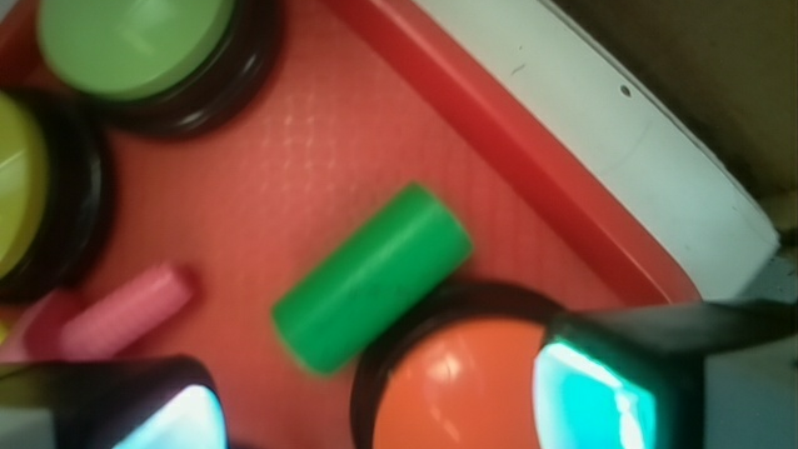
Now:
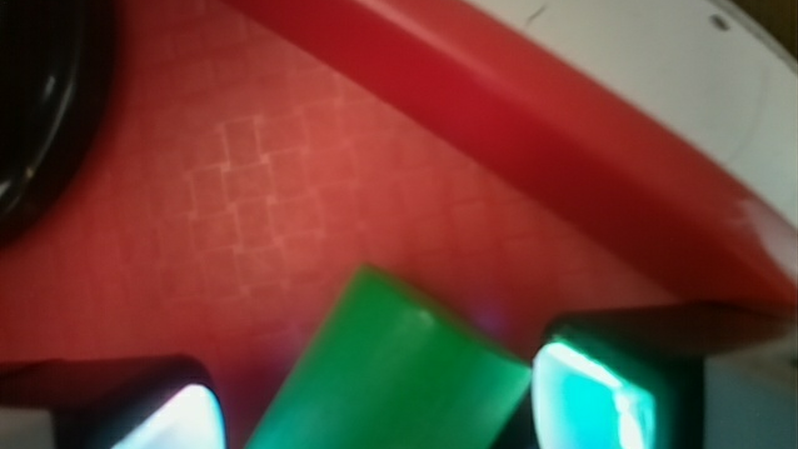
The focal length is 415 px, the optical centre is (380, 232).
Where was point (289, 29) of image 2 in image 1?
[382, 52]
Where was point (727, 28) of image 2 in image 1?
[630, 94]
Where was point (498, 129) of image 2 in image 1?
[480, 126]
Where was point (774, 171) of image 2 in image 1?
[639, 180]
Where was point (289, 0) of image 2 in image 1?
[387, 38]
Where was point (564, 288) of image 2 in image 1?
[501, 217]
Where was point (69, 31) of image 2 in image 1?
[262, 27]
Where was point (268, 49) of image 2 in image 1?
[367, 60]
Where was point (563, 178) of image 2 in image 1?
[508, 157]
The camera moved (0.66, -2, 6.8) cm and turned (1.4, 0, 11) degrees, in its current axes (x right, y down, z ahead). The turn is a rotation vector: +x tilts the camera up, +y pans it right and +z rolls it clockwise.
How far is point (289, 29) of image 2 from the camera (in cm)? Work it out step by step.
Match in image 1: (382, 52)
Lens distortion: small
With the camera's turn undone = (382, 52) rotated by (-1.4, 0, -11) degrees = (349, 67)
Disparity in x = 349 − 289 = 60 px
Pixels from centre = 349 − 380 = -31 px
Depth = (focal length × move right − pixels from centre × move ahead) / disparity = (415 × 0.66 − (-31) × 6.8) / 60 = (273.9 − (-210.8)) / 60 = 484.7 / 60 = 8.1 cm
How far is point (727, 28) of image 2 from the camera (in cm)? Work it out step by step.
Match in image 1: (630, 94)
Lens distortion: too large to triangulate
Depth ≈ 8.0 cm
